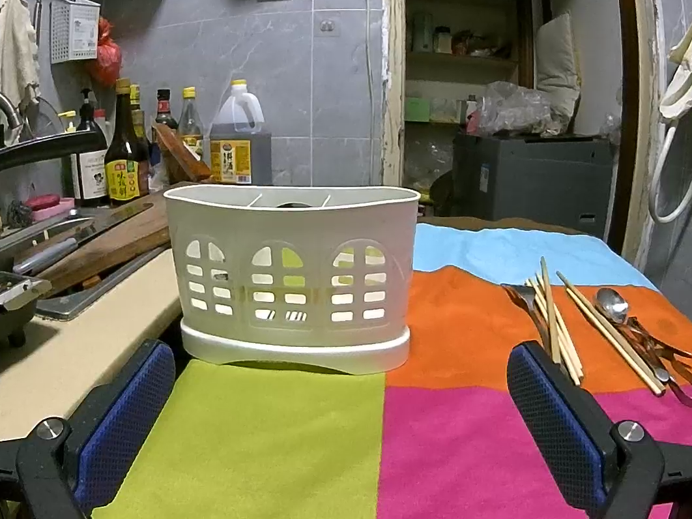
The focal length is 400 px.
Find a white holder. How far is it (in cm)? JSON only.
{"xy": [293, 275], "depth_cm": 26.4}
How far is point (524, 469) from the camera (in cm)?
18.0
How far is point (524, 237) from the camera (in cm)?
55.1
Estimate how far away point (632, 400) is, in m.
0.22
